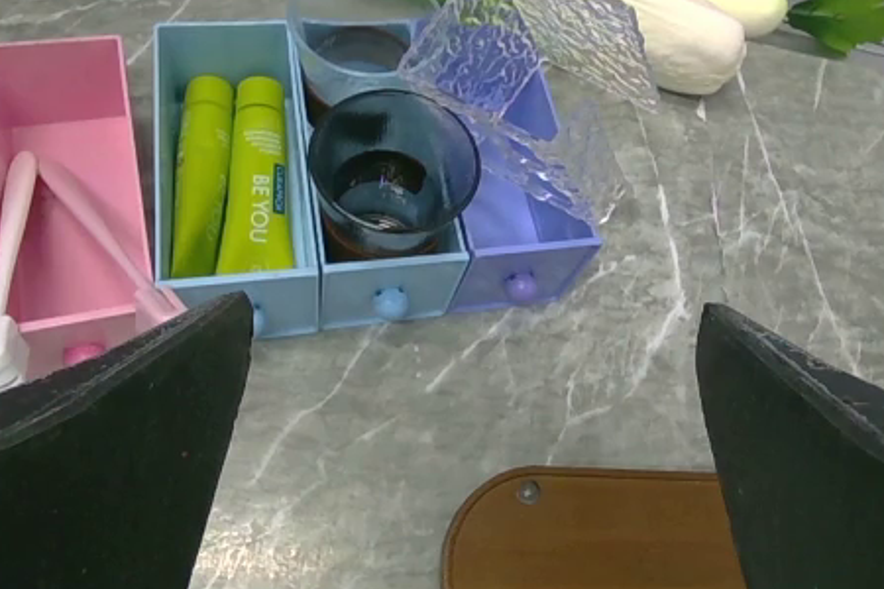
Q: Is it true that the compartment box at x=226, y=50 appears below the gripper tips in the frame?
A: no
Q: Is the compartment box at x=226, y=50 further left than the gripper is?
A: yes
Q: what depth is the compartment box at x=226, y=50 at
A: 45.1 centimeters
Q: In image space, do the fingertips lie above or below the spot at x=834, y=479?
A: above
